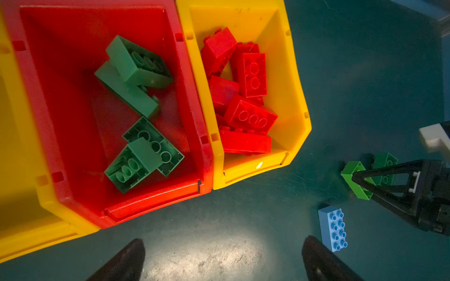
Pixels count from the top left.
does the gripper need to shift left to line up with the yellow bin at (294, 102)
no
Please tell me how far I should go up or down in the gripper frame to center on the yellow bin at (294, 102).
That's 5.1 centimeters up, gripper frame.
From the fingertips, how far forward (along the gripper axis) is the yellow bin at (294, 102)?
11.9 centimeters or so.
